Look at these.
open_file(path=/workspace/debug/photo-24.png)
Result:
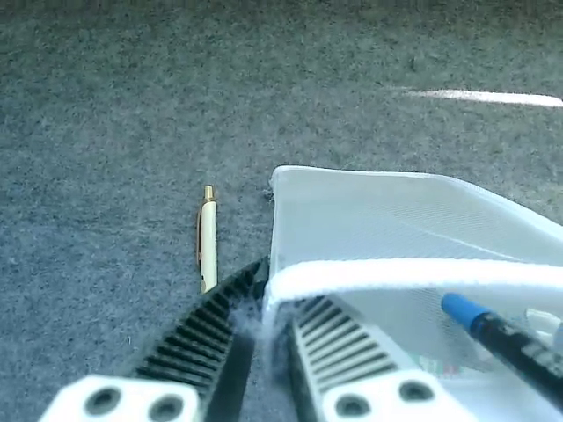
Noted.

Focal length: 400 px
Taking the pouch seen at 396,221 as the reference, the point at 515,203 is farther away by 4 centimetres.
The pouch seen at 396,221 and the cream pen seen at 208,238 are 12 centimetres apart.
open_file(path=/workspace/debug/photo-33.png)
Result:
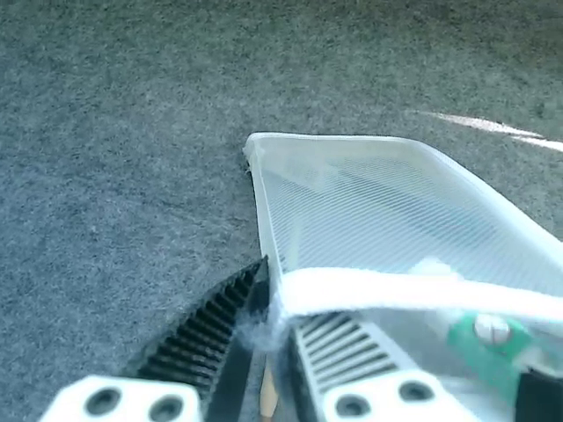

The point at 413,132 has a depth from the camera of 29 centimetres.
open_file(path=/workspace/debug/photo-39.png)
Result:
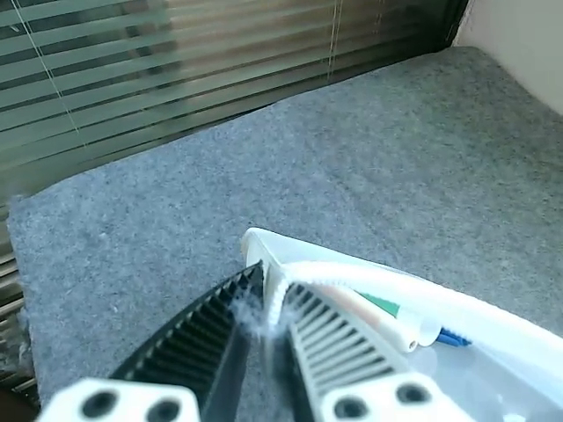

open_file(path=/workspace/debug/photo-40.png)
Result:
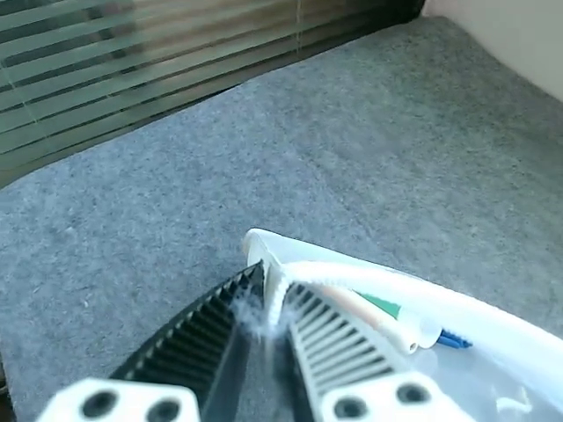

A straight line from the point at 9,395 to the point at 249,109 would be 34 centimetres long.
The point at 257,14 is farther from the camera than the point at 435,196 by 8 centimetres.
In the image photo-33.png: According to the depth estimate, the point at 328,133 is 29 centimetres from the camera.
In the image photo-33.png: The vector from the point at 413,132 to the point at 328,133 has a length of 6 centimetres.
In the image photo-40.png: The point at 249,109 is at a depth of 45 centimetres.
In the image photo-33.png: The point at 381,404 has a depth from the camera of 7 centimetres.
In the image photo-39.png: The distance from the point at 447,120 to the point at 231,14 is 27 centimetres.
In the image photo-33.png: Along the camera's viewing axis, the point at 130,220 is 27 centimetres out.
